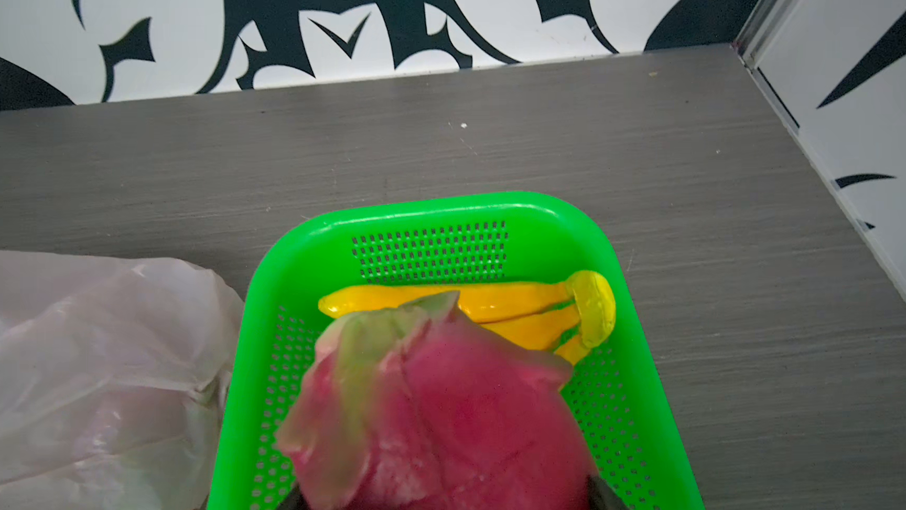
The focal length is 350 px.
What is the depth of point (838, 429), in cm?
28.6
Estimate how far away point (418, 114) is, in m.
0.481
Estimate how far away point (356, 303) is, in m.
0.277
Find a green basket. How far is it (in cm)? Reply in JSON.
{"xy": [502, 235], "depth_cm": 30.1}
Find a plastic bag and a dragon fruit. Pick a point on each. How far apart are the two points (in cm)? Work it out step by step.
Plastic bag: pixel (104, 340), depth ~ 21.1 cm
Dragon fruit: pixel (432, 441), depth ~ 7.3 cm
Gap across the image ~ 20.4 cm
Depth gap = 21.1 - 7.3 = 13.8 cm
Total distance = sqrt(gap across the image**2 + depth gap**2) = sqrt(20.4**2 + 13.8**2) = 24.6 cm
